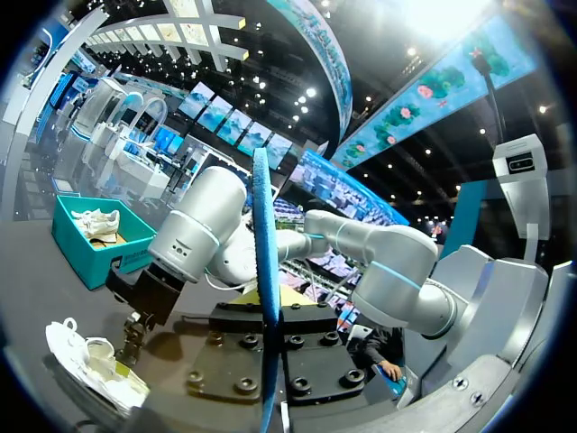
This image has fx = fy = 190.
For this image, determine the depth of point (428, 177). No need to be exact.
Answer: 430 centimetres.
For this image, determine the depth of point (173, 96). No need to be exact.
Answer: 524 centimetres.
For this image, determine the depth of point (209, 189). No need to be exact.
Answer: 28 centimetres.
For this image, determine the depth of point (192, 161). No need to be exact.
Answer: 580 centimetres.
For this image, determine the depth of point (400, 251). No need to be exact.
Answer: 28 centimetres.
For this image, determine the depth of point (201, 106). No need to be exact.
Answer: 557 centimetres.
